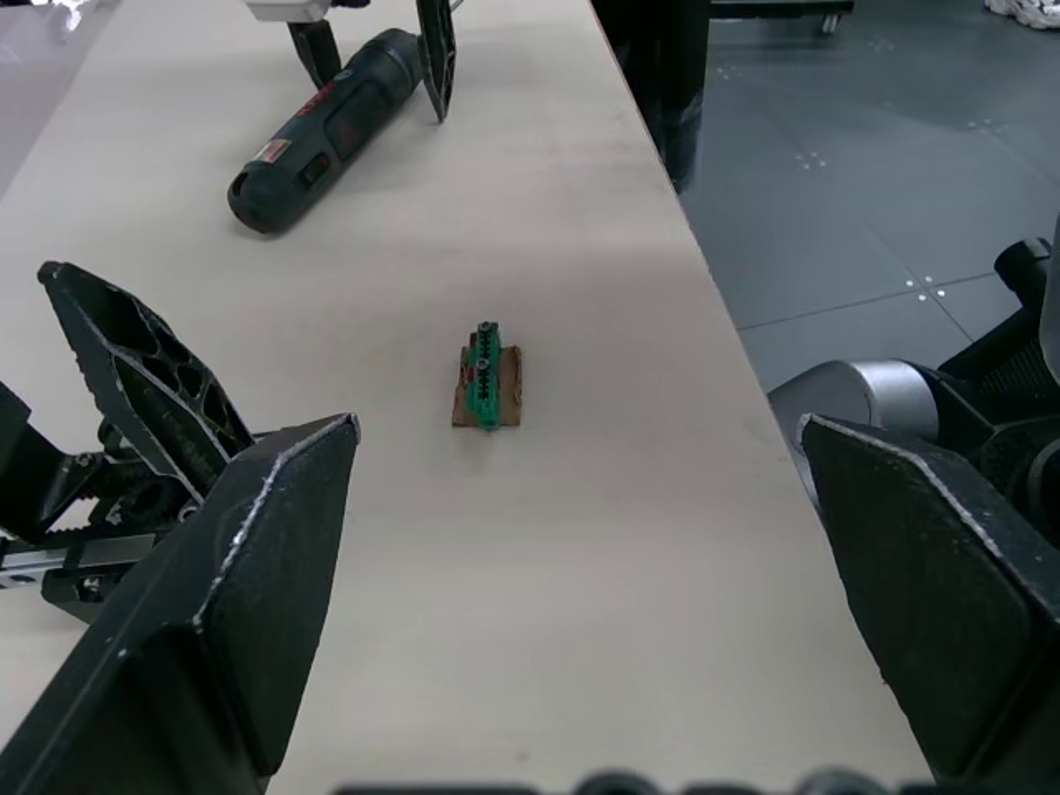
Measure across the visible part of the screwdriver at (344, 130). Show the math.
Actual size ≈ 15.3 cm
Edges: (238, 219), (453, 41)
Size in the image = √((453 - 238)² + (219 - 41)²) = 279 px
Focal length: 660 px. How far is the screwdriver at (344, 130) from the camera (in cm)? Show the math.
Distance from the camera = focal length · actual size / size in the image = 660 · 15.3 / 279 = 36.2 cm
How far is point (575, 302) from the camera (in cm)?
29.9
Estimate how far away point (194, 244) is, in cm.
34.2
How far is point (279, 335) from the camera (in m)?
0.301
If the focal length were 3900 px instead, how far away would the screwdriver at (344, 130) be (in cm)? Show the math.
Distance from the camera = focal length · actual size / size in the image = 3900 · 15.3 / 279 = 213.9 cm
